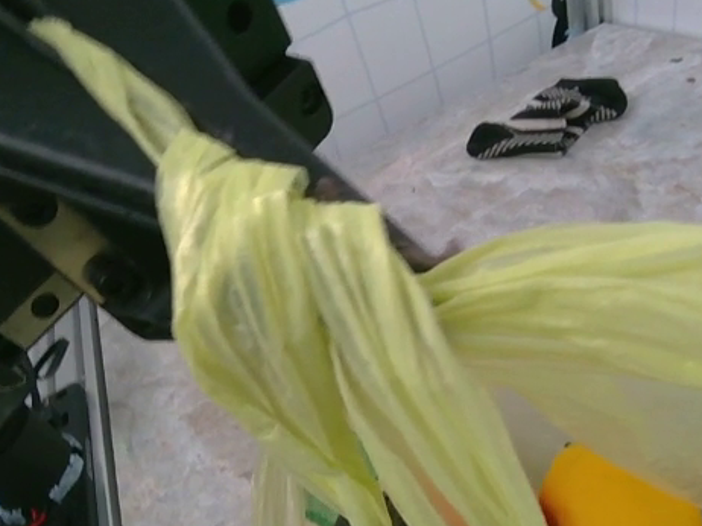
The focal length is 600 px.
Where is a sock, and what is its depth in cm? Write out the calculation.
Location: (561, 111)
Edges: (485, 159), (618, 86)
Apparent span = √((618 - 485)² + (159 - 86)²) = 152 px
Real span ≈ 15.3 cm
Depth = focal length × real span / apparent span = 600 × 15.3 / 152 = 60.4 cm
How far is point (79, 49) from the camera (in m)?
0.078
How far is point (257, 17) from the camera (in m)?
0.137
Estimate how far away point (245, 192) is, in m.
0.070
